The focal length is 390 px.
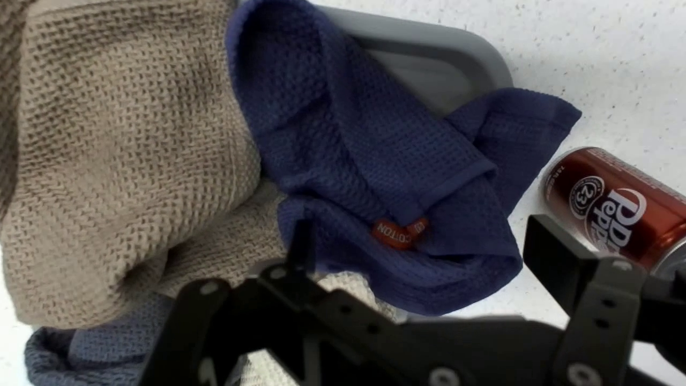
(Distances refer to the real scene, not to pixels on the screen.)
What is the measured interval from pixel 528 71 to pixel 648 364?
417mm

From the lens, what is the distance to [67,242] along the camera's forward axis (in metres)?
0.199

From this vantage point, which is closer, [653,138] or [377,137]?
[377,137]

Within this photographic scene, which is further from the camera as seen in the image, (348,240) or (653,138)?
(653,138)

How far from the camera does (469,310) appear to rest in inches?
14.27

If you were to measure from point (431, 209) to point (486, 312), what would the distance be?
19.2 cm

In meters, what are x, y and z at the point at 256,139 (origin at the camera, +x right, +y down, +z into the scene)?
(-0.046, -0.029, 0.206)

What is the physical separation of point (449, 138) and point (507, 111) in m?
0.055

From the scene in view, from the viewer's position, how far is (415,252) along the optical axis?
0.755 ft

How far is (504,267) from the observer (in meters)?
0.229

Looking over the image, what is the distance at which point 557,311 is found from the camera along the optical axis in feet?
1.236

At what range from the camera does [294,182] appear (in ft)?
0.717

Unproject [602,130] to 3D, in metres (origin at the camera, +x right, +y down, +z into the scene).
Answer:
(0.183, -0.045, 0.280)

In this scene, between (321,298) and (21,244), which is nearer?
(321,298)

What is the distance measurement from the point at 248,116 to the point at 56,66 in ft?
0.301

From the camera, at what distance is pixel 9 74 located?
7.19 inches

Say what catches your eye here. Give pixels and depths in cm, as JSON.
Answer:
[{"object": "gray tray", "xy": [431, 75], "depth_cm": 24.2}, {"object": "red tag", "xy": [395, 234], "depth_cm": 22.4}, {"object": "navy cloth", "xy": [370, 155], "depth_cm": 21.5}]

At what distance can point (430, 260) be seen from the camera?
22.7 centimetres
